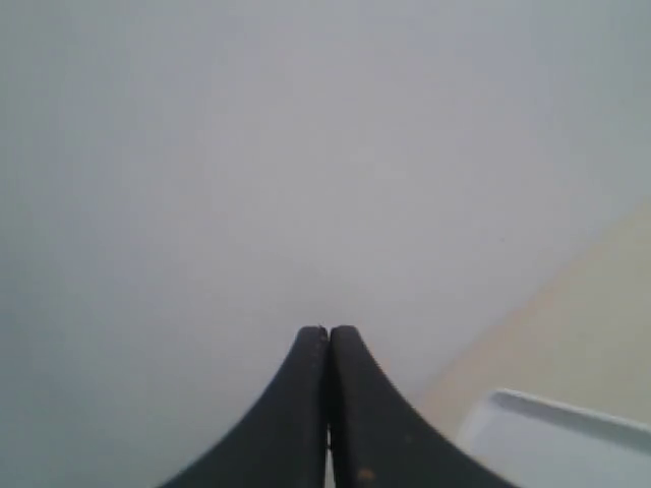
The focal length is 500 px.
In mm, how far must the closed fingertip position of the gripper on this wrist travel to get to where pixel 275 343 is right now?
579

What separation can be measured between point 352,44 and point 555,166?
294mm

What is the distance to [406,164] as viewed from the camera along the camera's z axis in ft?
2.052

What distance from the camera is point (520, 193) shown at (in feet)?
2.091

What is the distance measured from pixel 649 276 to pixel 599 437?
20.2 cm

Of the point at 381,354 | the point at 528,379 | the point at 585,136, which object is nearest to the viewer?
the point at 528,379

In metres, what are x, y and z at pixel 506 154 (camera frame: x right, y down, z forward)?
(0.226, -0.087, 0.625)

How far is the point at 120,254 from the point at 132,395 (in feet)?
0.666

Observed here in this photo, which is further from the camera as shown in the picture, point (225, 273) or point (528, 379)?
point (225, 273)

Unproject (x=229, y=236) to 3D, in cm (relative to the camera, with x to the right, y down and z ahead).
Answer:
(-12.1, 1.6, 64.4)

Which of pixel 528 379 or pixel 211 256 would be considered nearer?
pixel 528 379

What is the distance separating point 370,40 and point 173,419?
56.6 centimetres

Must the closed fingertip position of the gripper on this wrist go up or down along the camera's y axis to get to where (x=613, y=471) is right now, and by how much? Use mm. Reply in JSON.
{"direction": "down", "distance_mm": 156}

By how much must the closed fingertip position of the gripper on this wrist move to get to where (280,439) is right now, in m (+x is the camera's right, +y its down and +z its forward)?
(-0.008, -0.003, -0.048)

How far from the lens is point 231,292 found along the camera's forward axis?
2.174 feet

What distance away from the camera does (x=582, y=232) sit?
651mm

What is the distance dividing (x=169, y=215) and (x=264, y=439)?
0.594 metres

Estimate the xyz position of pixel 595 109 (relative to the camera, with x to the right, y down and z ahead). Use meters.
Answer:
(0.329, -0.139, 0.613)

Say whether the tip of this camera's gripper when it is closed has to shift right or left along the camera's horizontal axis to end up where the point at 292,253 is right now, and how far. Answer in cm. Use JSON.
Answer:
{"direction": "left", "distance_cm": 4.2}

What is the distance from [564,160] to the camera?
628mm

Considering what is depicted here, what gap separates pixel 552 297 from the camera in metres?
0.650

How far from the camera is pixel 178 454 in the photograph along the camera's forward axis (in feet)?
2.348

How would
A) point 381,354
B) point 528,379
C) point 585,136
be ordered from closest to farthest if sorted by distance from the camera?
point 528,379, point 585,136, point 381,354

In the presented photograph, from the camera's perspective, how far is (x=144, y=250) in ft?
2.117

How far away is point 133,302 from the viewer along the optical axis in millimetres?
663

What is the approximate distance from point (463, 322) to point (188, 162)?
41.5 centimetres
